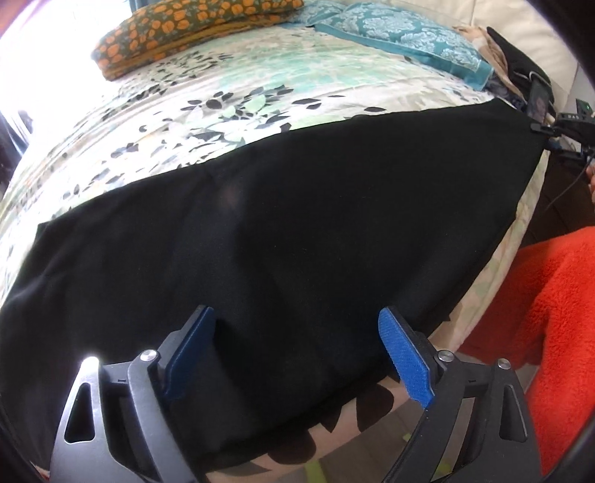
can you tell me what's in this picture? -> a black cloth is spread over a bed with a leafy patterned cover, with cushions at the back, something fuzzy and red on the right, and two blue-padded gripper fingers in front.
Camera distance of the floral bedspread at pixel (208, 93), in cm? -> 30.0
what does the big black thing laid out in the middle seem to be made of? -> fabric
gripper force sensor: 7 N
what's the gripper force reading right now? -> 7 N
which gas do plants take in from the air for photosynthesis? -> carbon dioxide
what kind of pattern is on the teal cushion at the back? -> it has a pale floral-looking print on a teal background.
